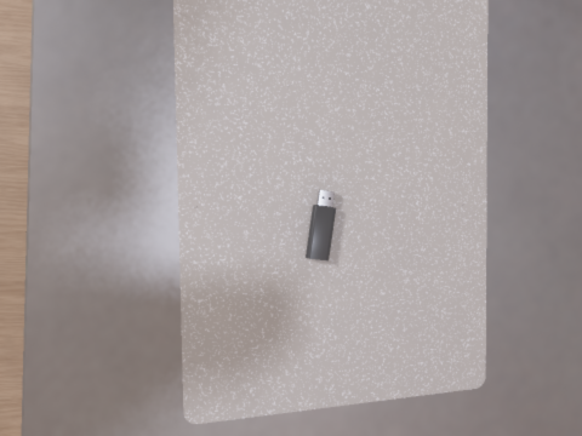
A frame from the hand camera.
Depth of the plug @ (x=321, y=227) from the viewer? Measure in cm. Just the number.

36.4

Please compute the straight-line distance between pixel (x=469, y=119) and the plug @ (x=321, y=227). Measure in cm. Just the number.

15.9

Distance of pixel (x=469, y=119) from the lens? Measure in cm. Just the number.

39.2

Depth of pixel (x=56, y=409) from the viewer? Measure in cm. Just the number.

34.2

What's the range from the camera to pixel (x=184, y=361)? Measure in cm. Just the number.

35.7

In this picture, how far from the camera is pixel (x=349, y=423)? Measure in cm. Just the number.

38.4

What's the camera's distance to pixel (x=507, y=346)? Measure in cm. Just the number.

41.0

